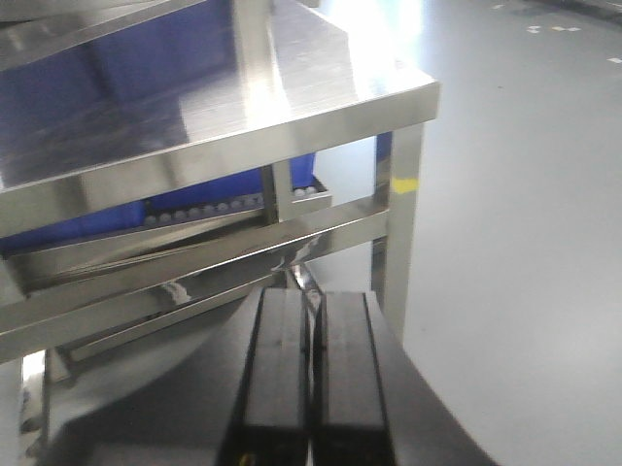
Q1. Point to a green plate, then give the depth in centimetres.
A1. This image doesn't seem to have a green plate in it.

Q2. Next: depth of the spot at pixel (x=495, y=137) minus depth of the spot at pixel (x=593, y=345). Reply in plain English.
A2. Seen from the camera, the spot at pixel (x=495, y=137) lies further off than the spot at pixel (x=593, y=345) by about 78.4 centimetres.

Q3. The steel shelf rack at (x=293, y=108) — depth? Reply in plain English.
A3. In camera coordinates, the steel shelf rack at (x=293, y=108) has a depth of 44.7 centimetres.

